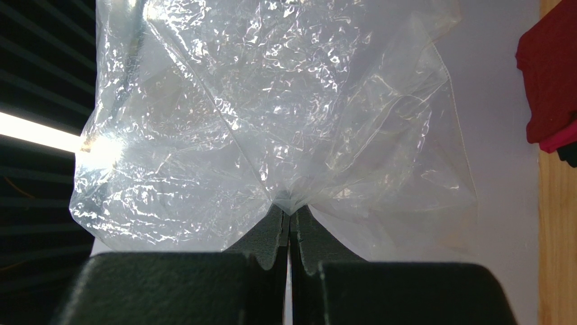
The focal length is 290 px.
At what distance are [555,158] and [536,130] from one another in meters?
0.066

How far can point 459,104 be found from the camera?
25.24 inches

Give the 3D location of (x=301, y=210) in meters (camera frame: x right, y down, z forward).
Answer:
(0.004, 0.018, 0.120)

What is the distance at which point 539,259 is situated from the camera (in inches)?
22.41

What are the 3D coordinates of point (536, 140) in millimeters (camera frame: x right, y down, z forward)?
(466, -48, 553)

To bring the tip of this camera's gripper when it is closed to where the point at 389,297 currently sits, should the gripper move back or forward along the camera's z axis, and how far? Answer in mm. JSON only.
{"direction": "back", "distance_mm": 119}

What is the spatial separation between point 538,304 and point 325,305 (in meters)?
0.745

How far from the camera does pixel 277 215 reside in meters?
0.113

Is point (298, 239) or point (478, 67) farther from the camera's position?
point (478, 67)

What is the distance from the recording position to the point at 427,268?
3.3cm

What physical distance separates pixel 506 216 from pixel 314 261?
68.2 centimetres

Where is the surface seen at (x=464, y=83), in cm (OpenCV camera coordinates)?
(38.4, -18.1, 64.7)

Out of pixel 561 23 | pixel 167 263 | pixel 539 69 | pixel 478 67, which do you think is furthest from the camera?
pixel 478 67

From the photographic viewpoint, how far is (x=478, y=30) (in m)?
0.665

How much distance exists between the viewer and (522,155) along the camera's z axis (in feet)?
1.996

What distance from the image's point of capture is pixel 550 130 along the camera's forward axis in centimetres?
51.8

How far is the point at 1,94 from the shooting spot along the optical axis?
73.4cm

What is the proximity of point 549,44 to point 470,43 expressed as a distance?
148 millimetres

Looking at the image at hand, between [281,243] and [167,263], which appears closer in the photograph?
[167,263]

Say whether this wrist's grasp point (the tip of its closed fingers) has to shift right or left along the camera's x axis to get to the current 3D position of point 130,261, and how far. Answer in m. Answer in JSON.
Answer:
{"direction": "left", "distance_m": 0.018}

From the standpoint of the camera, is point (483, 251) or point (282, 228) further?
point (483, 251)

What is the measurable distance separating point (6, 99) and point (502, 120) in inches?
47.19

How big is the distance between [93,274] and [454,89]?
0.748m

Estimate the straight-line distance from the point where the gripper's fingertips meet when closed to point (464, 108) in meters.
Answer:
0.635

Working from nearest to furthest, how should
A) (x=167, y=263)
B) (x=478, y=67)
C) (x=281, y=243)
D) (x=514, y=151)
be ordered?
(x=167, y=263)
(x=281, y=243)
(x=514, y=151)
(x=478, y=67)

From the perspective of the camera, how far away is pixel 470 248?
584 mm

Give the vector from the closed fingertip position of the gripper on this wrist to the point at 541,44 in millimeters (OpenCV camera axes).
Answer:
(491, -256, 421)
